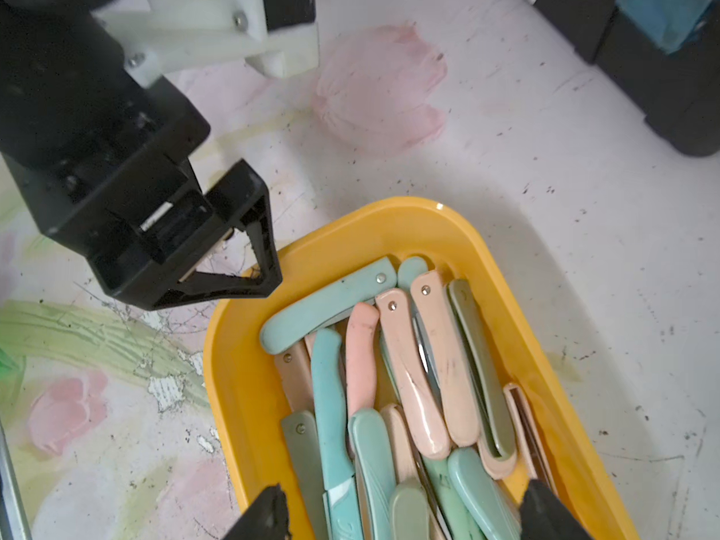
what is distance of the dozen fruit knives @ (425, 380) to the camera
22.3 cm.
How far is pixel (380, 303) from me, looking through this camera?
24.3 cm.
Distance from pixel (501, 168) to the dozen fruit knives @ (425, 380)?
15.1 cm.
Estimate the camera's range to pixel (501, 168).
27.0 cm.
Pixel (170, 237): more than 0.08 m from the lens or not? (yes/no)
Yes.
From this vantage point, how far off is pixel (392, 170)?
29.0 cm.
